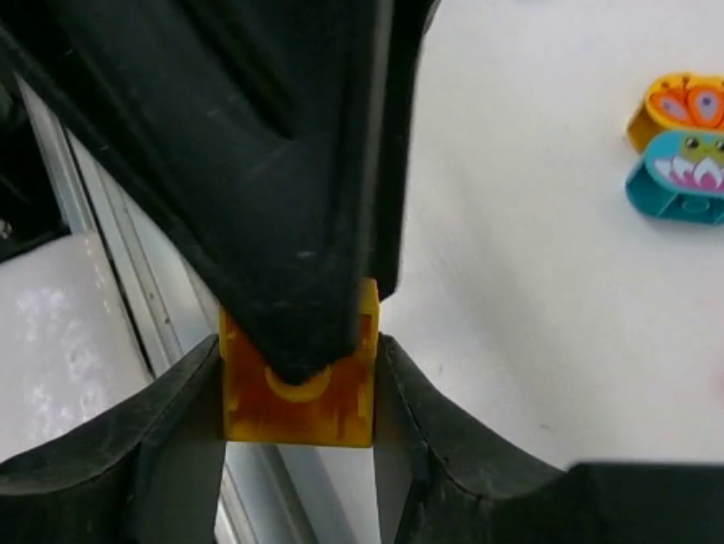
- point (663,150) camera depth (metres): 0.345
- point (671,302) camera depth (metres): 0.347
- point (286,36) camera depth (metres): 0.082
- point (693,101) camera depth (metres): 0.356
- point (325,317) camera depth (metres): 0.089
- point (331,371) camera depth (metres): 0.124
